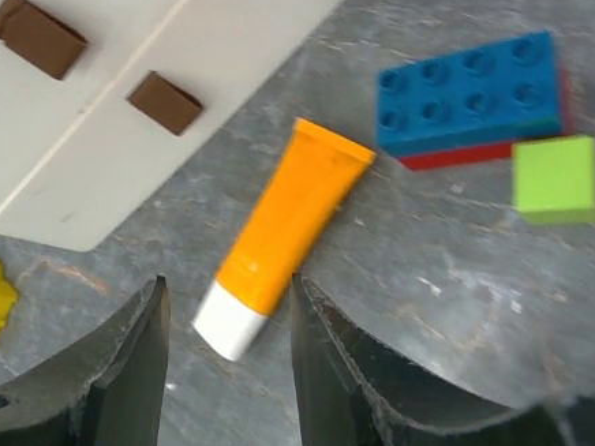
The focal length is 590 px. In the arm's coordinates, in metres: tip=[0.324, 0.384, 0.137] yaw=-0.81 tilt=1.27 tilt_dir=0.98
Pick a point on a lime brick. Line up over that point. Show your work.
Lime brick: pixel (557, 164)
Where the gripper would land: (408, 338)
Error right in the picture ~ 0.069 m
Error up in the picture ~ 0.052 m
Picture right, in the arm's axes = (cos(yaw), sin(yaw)) = (cos(-0.81), sin(-0.81)) = (0.689, -0.724)
Picture up, in the arm's axes = (-sin(yaw), cos(yaw)) = (0.724, 0.689)
Move = error right * picture right + error up * picture up = 0.069 * (0.689, -0.724) + 0.052 * (0.724, 0.689) = (0.085, -0.014) m
Goal = tip + move = (0.324, 0.384) + (0.085, -0.014) = (0.409, 0.370) m
Distance to move = sqrt(0.085**2 + (-0.014)**2) = 0.086 m
Lined up already (within 0.02 m)? 0.086 >= 0.02, so no
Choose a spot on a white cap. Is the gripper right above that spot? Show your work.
White cap: pixel (227, 323)
Where the gripper would land: (408, 338)
Error right in the picture ~ -0.082 m
Error up in the picture ~ 0.013 m
Picture right, in the arm's axes = (cos(yaw), sin(yaw)) = (cos(-0.81), sin(-0.81)) = (0.689, -0.724)
Picture up, in the arm's axes = (-sin(yaw), cos(yaw)) = (0.724, 0.689)
Move = error right * picture right + error up * picture up = -0.082 * (0.689, -0.724) + 0.013 * (0.724, 0.689) = (-0.047, 0.068) m
Goal = tip + move = (0.324, 0.384) + (-0.047, 0.068) = (0.277, 0.452) m
Distance to move = sqrt((-0.047)**2 + 0.068**2) = 0.083 m
Lined up (within 0.02 m)? 0.083 >= 0.02, so no
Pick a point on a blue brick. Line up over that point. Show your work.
Blue brick: pixel (468, 98)
Where the gripper would land: (408, 338)
Error right in the picture ~ 0.046 m
Error up in the picture ~ 0.078 m
Picture right, in the arm's axes = (cos(yaw), sin(yaw)) = (cos(-0.81), sin(-0.81)) = (0.689, -0.724)
Picture up, in the arm's axes = (-sin(yaw), cos(yaw)) = (0.724, 0.689)
Move = error right * picture right + error up * picture up = 0.046 * (0.689, -0.724) + 0.078 * (0.724, 0.689) = (0.088, 0.020) m
Goal = tip + move = (0.324, 0.384) + (0.088, 0.020) = (0.412, 0.404) m
Distance to move = sqrt(0.088**2 + 0.020**2) = 0.090 m
Lined up already (within 0.02 m)? 0.090 >= 0.02, so no
